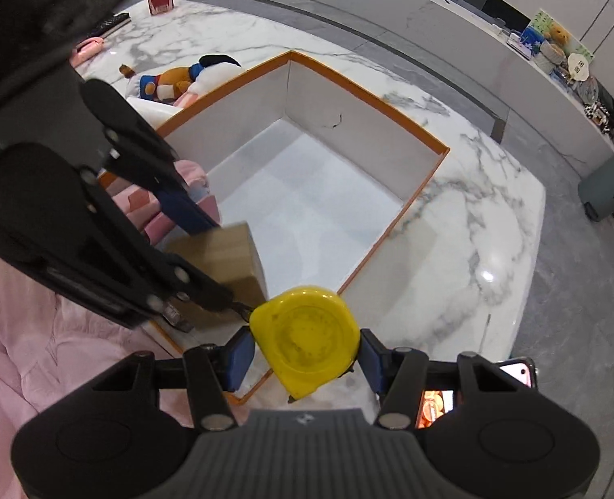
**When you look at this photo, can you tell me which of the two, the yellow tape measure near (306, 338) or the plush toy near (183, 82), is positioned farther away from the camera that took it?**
The plush toy

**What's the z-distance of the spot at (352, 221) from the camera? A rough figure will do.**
32 centimetres

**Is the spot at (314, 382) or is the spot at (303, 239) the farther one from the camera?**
The spot at (303, 239)

